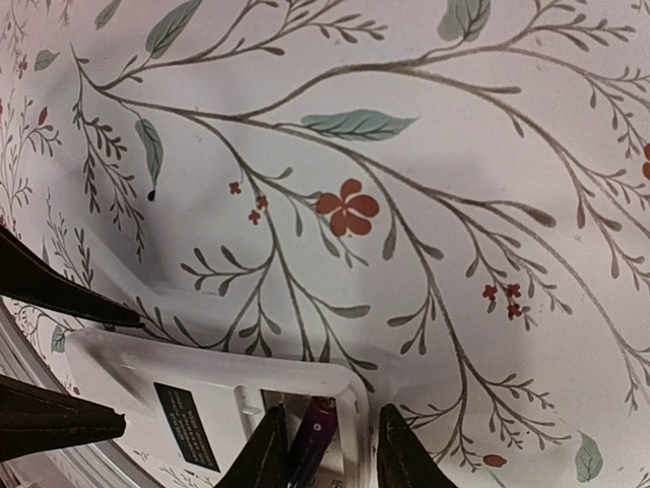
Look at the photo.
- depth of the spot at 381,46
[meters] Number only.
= 0.078
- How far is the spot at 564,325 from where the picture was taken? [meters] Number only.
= 0.075
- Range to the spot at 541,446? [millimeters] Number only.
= 82
